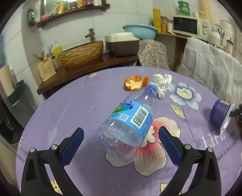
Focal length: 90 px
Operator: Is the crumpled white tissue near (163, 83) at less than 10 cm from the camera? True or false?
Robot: false
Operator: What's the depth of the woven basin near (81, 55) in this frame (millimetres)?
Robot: Looks like 507 mm.
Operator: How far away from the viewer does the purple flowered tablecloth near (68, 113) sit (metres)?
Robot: The depth is 0.238 m.
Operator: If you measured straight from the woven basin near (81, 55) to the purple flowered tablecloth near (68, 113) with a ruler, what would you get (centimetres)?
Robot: It comes to 43.5 cm.
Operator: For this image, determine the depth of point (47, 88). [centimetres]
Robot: Estimated at 46.1 cm.
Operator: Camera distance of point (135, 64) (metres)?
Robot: Its depth is about 0.700 m.
